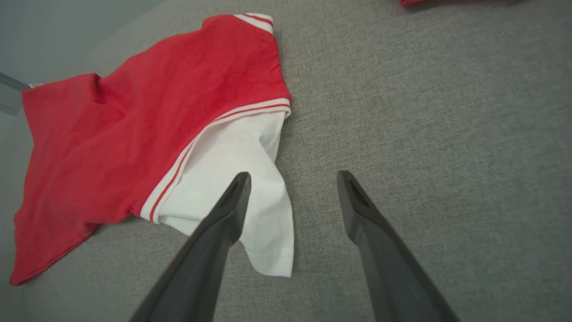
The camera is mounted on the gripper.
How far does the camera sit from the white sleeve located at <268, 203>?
about 5.4 inches
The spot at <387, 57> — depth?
about 6.0 inches
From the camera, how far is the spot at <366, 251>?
about 2.9 inches
